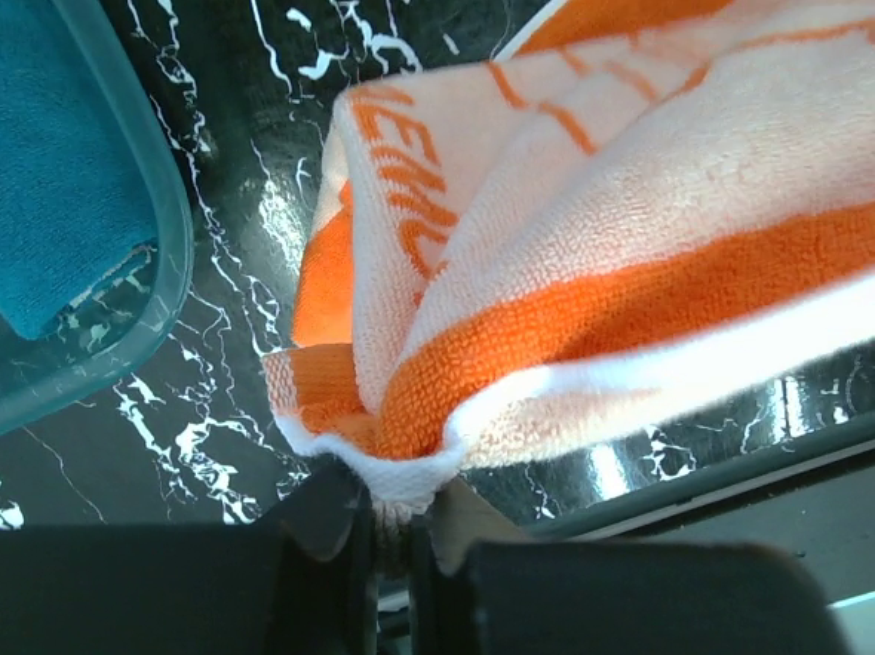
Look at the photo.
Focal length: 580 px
To slide the teal-blue towel at (30, 160) to the horizontal centre of the photo, which way should it move, left or right?
right
Suppose I mirror this picture across its horizontal axis. Would the teal-blue towel at (30, 160) then appear on the right or left?
left
To hide the part of the orange towel at (593, 220), which half of the photo should you cover, the left or right?
right
